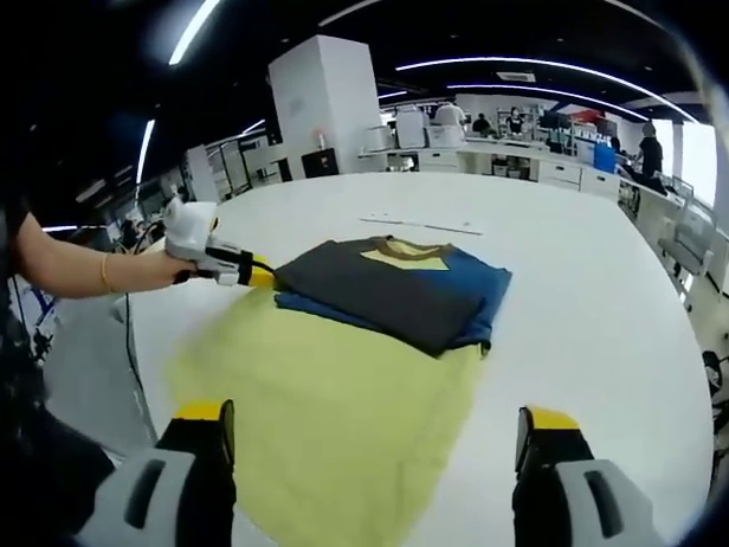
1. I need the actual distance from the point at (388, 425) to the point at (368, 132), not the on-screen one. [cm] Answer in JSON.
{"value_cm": 282.1}
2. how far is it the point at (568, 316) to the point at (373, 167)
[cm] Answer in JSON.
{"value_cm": 312.8}
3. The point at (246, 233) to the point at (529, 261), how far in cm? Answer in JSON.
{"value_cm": 73.7}
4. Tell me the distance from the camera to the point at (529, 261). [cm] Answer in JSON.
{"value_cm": 33.3}
